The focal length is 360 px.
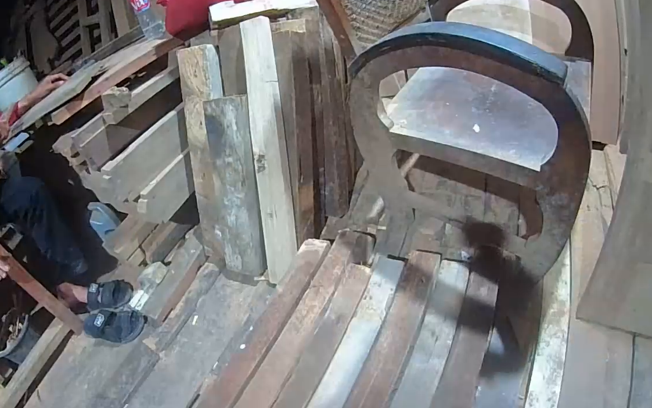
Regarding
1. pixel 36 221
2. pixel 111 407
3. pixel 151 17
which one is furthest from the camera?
pixel 151 17

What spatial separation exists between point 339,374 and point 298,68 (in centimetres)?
72.3

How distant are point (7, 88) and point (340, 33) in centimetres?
154.8

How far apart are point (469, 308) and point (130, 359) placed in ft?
3.14

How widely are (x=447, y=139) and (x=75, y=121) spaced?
4.004 feet

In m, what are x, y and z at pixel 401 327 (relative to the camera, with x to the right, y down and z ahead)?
(0.171, 0.258, 0.727)

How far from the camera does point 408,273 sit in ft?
2.68

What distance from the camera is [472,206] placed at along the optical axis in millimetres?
1049

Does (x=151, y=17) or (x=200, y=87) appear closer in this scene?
(x=200, y=87)

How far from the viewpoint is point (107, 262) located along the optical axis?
1.16m

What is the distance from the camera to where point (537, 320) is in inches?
29.34

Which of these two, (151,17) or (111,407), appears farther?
(151,17)

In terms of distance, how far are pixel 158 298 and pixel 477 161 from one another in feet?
3.28

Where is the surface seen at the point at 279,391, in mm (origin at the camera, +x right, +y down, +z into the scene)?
(-81, 389, 665)

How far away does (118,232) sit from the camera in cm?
105.9

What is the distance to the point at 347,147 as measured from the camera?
1.10m

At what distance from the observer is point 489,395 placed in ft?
2.16

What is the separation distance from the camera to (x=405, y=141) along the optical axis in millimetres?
810

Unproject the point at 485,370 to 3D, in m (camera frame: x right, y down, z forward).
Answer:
(0.386, 0.366, 0.700)

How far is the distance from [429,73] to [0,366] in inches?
73.46

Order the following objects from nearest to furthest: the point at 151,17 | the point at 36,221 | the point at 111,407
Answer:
the point at 111,407 → the point at 36,221 → the point at 151,17

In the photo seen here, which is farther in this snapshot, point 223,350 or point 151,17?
point 151,17

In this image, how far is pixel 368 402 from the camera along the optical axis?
2.009 feet
